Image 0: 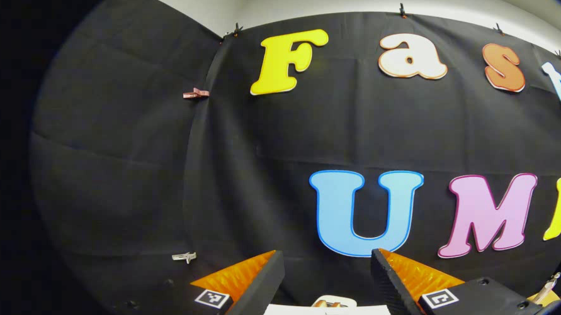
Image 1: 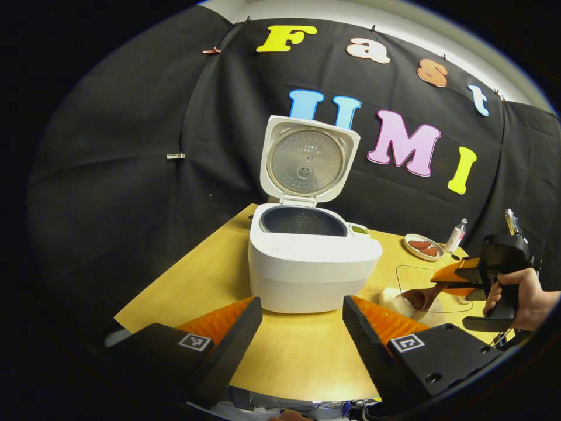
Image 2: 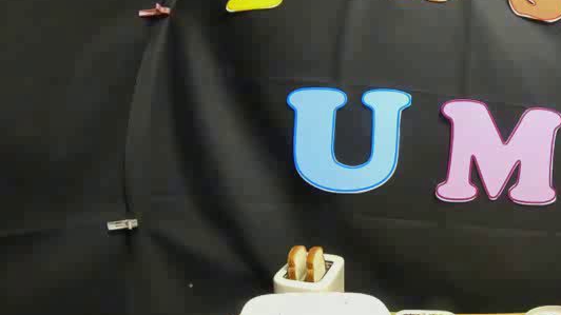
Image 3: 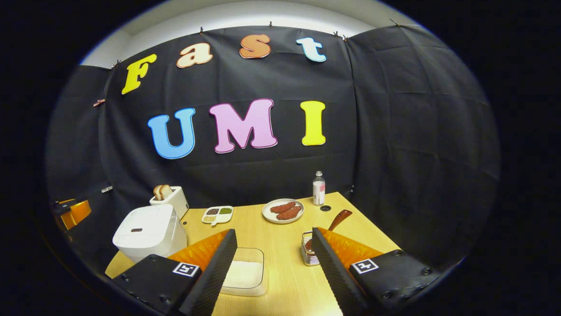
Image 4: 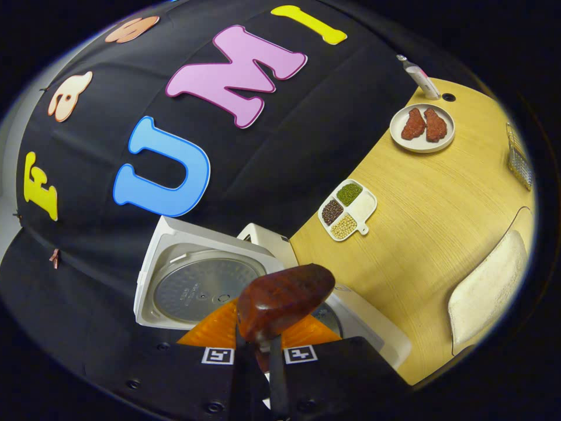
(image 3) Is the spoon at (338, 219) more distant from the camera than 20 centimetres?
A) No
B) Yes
B

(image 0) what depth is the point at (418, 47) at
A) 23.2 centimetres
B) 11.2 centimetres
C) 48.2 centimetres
C

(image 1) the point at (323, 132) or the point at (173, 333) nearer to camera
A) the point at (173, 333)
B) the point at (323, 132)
A

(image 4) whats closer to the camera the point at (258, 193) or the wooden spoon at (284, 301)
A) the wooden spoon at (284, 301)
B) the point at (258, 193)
A

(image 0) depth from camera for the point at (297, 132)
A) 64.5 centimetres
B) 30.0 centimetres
A

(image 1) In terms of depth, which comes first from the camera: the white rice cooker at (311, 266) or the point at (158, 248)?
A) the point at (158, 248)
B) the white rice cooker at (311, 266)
B

